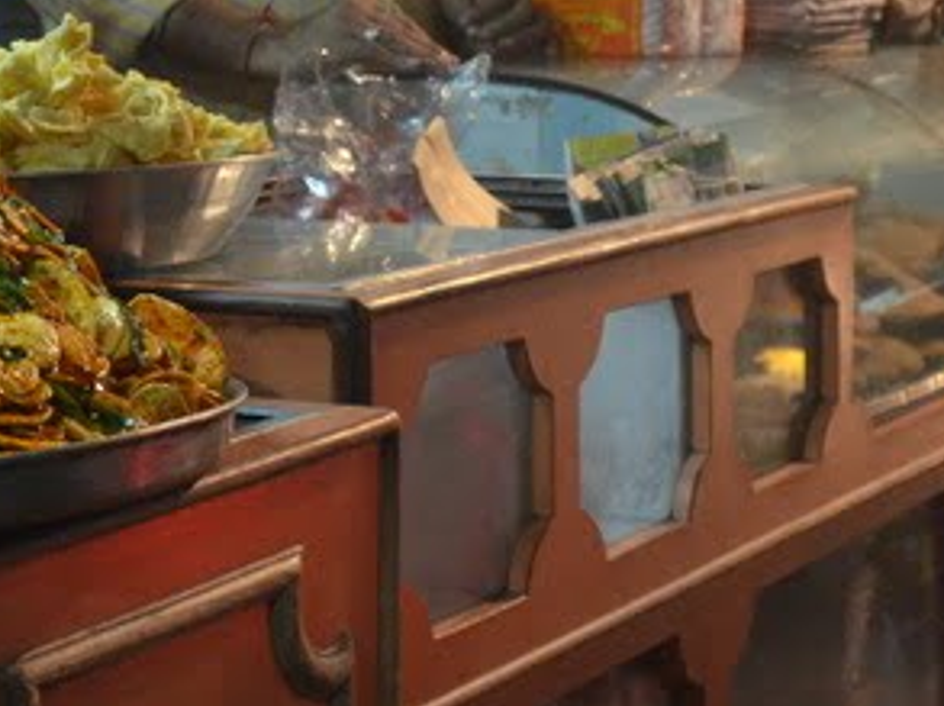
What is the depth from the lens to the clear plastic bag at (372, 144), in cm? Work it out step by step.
Opposite edges: (281, 200), (496, 200)
Actual size across the line of sight ≈ 19.9 cm
Size in the image = 496 − 281 = 215 px
Focal length ≈ 2590 px
Depth = focal length × actual size ÷ size in the image = 2590 × 19.9 ÷ 215 = 239.7 cm
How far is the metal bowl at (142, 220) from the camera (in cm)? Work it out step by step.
Opposite edges: (15, 188), (273, 165)
Actual size across the line of sight ≈ 19.2 cm
Size in the image = √((273 − 15)² + (188 − 165)²) = 259 px
Depth = focal length × actual size ÷ size in the image = 2590 × 19.2 ÷ 259 = 192.0 cm
